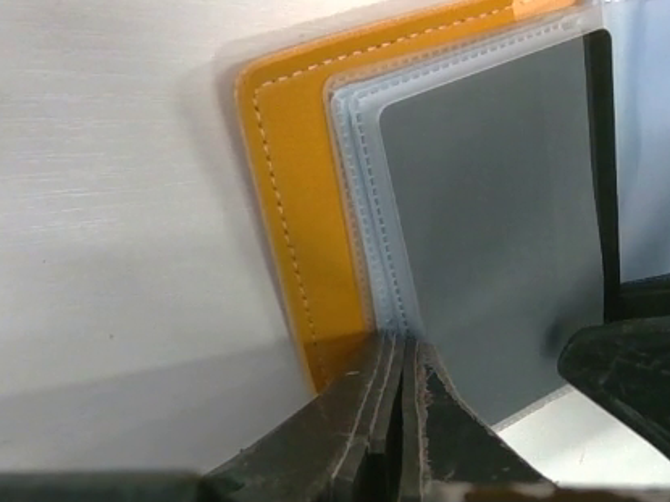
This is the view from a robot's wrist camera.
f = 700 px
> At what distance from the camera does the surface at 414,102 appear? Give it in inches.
5.2
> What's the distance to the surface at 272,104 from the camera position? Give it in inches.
4.8
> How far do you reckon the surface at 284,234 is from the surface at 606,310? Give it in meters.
0.094
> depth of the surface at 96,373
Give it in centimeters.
12.4
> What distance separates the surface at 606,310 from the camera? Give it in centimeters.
17.7
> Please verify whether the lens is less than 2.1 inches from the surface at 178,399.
No.
